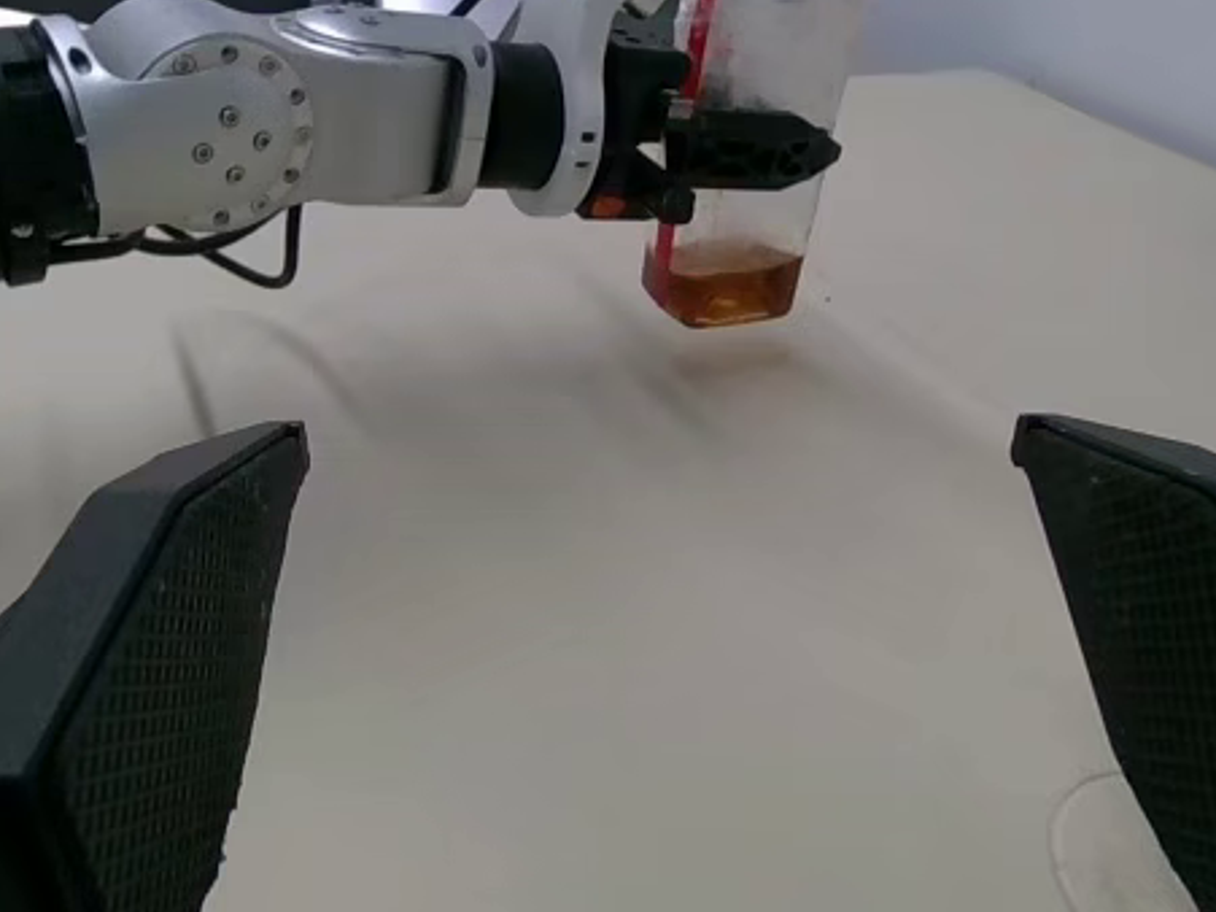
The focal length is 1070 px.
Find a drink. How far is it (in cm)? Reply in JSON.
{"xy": [718, 284], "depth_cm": 42.8}
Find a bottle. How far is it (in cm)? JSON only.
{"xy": [767, 22], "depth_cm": 36.4}
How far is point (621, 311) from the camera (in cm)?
49.1
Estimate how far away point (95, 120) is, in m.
0.272
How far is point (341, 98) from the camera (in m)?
0.311
